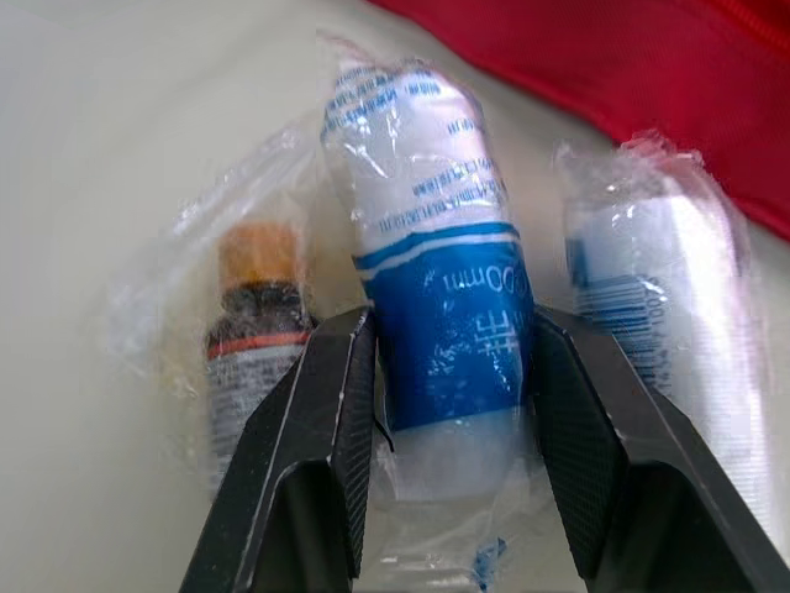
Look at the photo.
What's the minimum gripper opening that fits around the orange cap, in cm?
Maybe 1.7 centimetres.
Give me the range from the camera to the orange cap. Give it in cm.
10.8 centimetres.
